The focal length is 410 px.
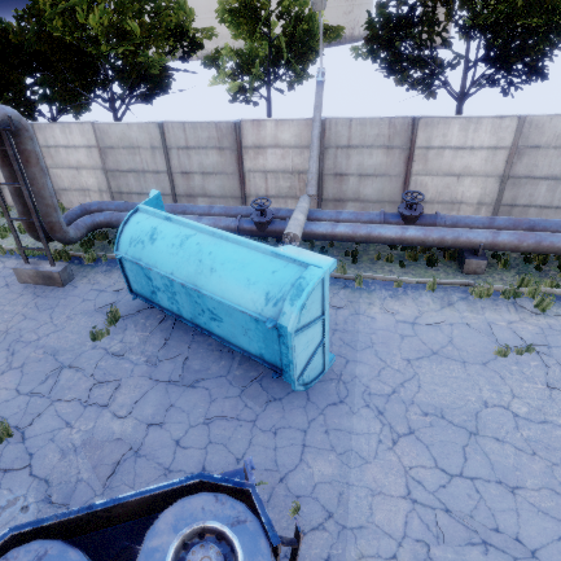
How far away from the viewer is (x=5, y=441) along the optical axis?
7.88 meters

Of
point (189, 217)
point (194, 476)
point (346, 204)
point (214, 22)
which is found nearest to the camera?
point (194, 476)

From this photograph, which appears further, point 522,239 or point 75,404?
point 522,239

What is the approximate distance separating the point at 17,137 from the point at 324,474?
37.2 feet

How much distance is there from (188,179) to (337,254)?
258 inches

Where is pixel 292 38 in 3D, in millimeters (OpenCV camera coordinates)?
(412, -10124, 17482)

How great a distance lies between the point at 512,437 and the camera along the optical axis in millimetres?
8110

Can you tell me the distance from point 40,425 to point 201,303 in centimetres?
420

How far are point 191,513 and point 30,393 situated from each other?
6839 mm

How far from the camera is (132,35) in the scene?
15762 mm

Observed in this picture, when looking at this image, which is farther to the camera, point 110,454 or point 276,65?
point 276,65

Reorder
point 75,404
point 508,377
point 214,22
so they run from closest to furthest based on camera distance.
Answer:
point 75,404 → point 508,377 → point 214,22

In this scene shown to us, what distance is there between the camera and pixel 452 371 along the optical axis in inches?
374

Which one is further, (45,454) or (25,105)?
(25,105)

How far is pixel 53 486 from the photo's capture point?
7.05 m

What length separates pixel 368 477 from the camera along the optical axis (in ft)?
24.3

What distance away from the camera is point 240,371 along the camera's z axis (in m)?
9.47

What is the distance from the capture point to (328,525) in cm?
670

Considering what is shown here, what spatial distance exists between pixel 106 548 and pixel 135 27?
56.0 ft

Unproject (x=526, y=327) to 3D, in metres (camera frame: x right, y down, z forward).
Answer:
(5.92, 1.13, 10.73)

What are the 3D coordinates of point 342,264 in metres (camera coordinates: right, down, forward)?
(1.90, -0.50, 13.33)

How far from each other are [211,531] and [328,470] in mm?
3842

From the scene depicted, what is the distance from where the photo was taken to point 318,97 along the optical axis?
44.8 feet
